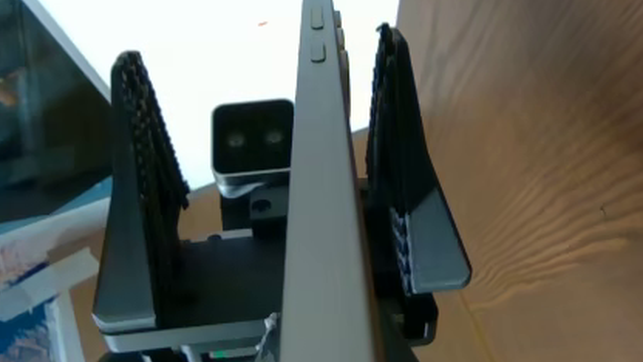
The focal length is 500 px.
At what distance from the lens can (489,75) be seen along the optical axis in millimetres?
443

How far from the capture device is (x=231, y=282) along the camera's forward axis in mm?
169

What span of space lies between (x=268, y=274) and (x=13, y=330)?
768mm

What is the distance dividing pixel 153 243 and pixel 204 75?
1.520 feet

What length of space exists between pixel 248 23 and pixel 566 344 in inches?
17.86

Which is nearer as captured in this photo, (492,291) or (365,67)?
(492,291)

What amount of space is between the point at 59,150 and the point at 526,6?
2.003 feet

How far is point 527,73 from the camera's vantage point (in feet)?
1.265

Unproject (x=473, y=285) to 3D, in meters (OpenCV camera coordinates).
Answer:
(0.208, 0.142, 0.689)

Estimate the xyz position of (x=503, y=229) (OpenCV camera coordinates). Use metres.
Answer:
(0.193, 0.051, 0.535)

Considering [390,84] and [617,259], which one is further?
[617,259]

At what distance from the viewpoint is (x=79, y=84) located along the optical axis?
1.906 feet

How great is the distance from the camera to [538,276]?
1.602ft

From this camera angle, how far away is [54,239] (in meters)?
0.804

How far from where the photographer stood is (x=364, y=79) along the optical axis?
71.0 cm

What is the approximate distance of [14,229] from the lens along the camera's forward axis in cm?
81.1

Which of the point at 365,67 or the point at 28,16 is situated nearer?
the point at 28,16

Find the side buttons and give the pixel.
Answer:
[319,23]
